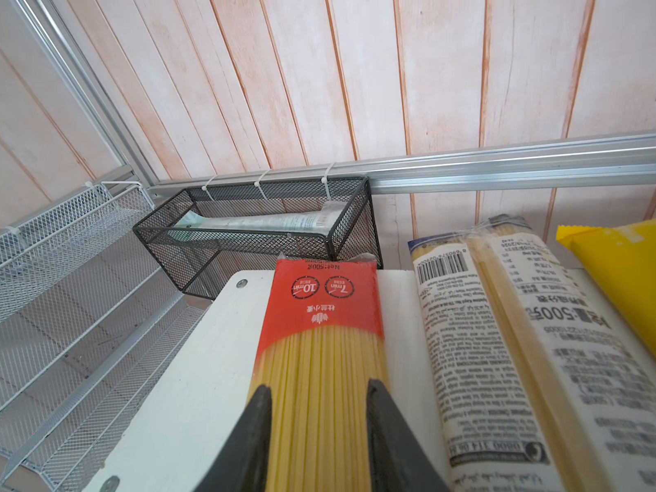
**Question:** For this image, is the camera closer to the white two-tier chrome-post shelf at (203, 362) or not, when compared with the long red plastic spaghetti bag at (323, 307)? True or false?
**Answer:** false

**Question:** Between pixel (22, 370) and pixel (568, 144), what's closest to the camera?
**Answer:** pixel (568, 144)

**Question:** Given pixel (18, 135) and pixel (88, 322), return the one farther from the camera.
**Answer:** pixel (88, 322)

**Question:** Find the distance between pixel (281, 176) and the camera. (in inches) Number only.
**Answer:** 14.7

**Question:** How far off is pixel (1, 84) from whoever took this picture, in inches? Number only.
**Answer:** 14.3

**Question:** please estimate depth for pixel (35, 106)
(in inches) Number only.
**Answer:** 15.5

